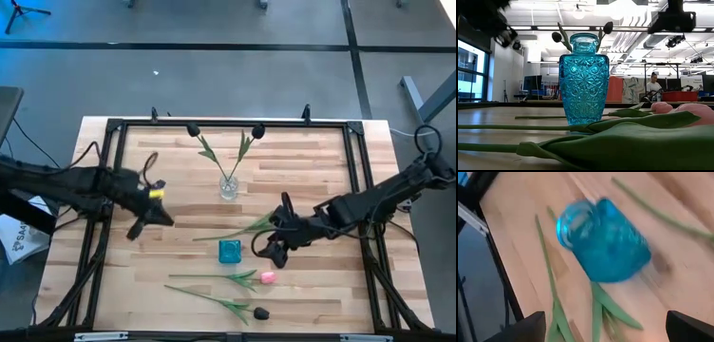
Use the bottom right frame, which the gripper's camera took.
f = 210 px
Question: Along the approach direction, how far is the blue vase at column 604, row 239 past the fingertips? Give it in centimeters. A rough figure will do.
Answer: 10

